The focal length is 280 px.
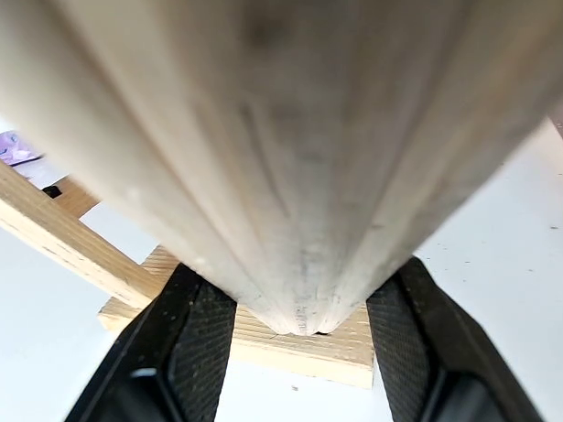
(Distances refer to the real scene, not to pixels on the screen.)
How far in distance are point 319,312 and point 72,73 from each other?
0.076 metres

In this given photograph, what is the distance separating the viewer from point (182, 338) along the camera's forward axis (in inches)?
2.25

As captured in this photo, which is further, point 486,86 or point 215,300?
point 215,300

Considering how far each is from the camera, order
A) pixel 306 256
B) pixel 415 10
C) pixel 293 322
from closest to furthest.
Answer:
pixel 415 10 → pixel 306 256 → pixel 293 322

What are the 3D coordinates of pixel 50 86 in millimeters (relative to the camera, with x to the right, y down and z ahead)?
(-29, -15, 36)

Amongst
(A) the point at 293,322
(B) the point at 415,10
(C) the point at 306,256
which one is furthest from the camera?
(A) the point at 293,322

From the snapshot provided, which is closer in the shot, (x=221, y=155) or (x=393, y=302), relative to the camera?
(x=221, y=155)

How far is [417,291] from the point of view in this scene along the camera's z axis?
0.203 ft

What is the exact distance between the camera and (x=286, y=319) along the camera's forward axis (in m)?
0.091

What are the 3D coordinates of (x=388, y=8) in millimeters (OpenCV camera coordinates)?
(11, -21, 30)

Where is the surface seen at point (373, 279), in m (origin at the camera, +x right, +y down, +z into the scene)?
(0.023, 0.017, 0.068)

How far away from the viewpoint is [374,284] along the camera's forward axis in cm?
7.0

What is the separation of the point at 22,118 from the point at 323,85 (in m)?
0.040

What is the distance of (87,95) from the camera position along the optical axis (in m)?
0.037

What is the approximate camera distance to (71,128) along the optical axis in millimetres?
40

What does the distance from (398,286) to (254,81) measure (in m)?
0.055

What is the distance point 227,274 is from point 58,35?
0.049 meters

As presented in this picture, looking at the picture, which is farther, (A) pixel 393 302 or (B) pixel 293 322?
(B) pixel 293 322

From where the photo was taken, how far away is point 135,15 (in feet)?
0.103

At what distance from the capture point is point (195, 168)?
0.145 feet

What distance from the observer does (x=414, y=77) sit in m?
0.034
